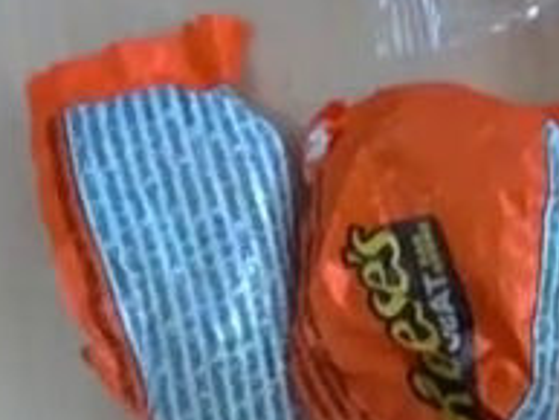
Question: The point at (27, 105) is how far from the camera? Reply in plain English.
Answer: The point at (27, 105) is at a depth of 0.136 metres.

Question: Depth of the point at (540, 166) from the viewer? Reply in plain English.
Answer: The estimated depth of the point at (540, 166) from the camera is 0.114 metres.

Question: Estimate the camera's range to the point at (175, 418). Reply in plain English.
Answer: From where the picture was taken, the point at (175, 418) is about 0.123 metres away.

